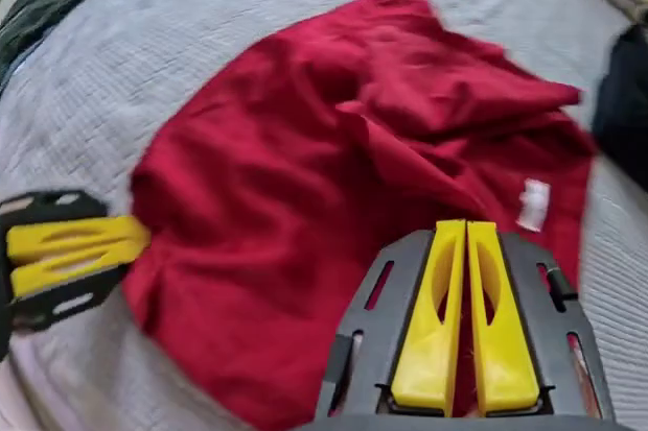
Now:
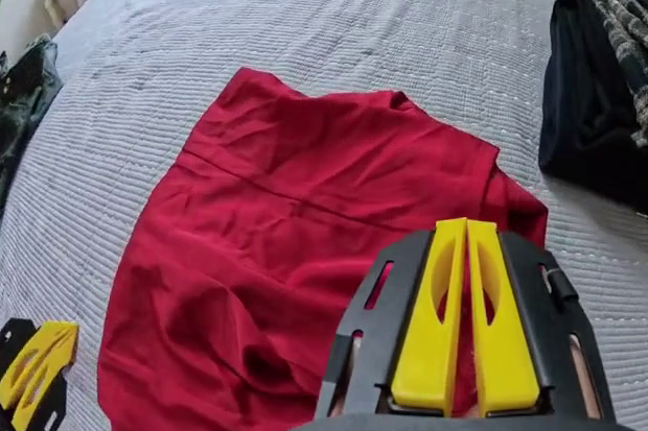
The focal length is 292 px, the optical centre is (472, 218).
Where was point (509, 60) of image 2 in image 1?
[574, 66]
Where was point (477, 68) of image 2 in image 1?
[552, 61]
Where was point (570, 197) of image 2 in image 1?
[604, 162]
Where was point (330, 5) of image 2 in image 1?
out of view
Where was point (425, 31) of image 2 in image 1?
[517, 24]
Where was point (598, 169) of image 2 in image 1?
[632, 146]
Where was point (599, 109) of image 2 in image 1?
[640, 105]
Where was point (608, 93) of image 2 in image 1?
out of view
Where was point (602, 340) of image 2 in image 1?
[622, 265]
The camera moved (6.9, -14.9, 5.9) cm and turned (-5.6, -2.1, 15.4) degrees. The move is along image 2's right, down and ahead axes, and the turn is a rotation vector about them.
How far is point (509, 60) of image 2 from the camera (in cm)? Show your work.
In image 1: (574, 66)
Lens distortion: too large to triangulate
Estimated depth ≈ 41.6 cm
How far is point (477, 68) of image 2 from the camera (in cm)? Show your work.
In image 1: (552, 61)
Lens distortion: too large to triangulate
Estimated depth ≈ 38.7 cm
